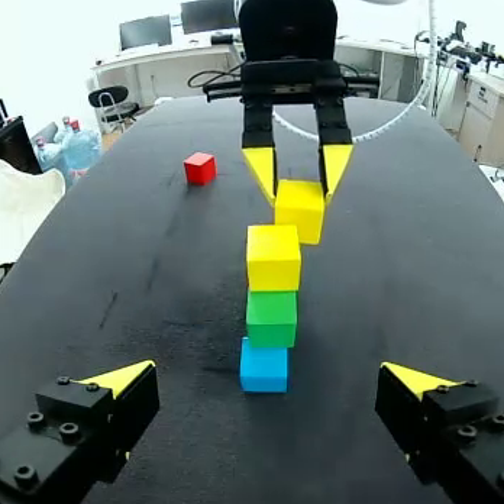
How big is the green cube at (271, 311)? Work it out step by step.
Actual size ≈ 3.6 cm
Edges: (271, 291), (271, 346)
Apparent size = 346 - 291 = 55 px
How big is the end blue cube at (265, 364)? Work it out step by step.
Actual size ≈ 3.0 cm
Edges: (241, 364), (287, 364)
Apparent size = 287 - 241 = 46 px
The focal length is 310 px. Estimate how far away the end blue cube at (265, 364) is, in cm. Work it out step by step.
Depth = focal length × actual size / apparent size = 310 × 3.0 / 46 = 20.2 cm
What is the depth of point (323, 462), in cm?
16.6
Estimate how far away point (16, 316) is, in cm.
24.4
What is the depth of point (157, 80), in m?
2.77
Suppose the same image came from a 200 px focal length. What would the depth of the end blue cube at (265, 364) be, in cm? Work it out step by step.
Depth = focal length × actual size / apparent size = 200 × 3.0 / 46 = 13.0 cm
